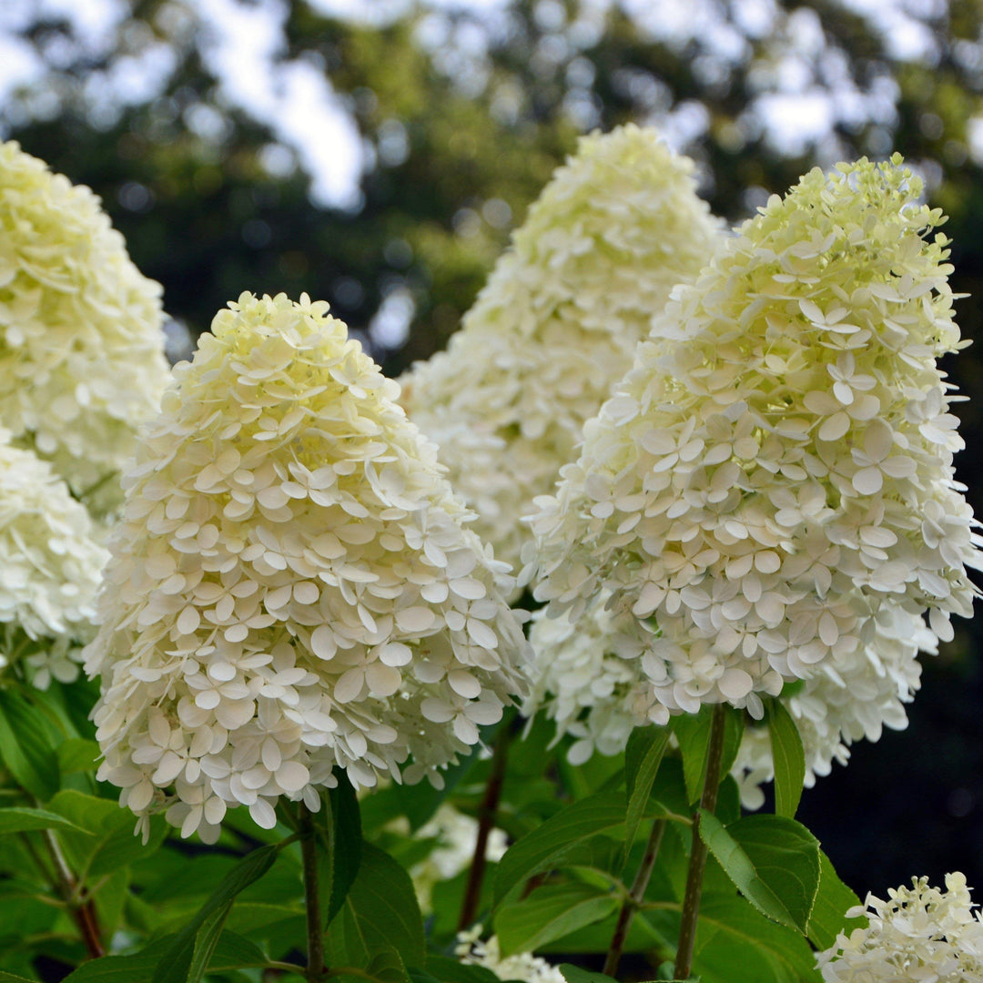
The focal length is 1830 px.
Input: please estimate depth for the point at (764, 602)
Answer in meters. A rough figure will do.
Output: 0.73
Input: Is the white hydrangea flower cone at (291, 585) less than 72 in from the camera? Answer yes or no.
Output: Yes.
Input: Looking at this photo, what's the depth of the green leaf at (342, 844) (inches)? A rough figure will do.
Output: 31
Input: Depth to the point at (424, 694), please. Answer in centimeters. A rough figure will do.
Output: 79
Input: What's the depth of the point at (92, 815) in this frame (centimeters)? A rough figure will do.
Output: 89
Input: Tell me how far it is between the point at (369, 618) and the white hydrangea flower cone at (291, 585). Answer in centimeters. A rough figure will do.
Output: 3
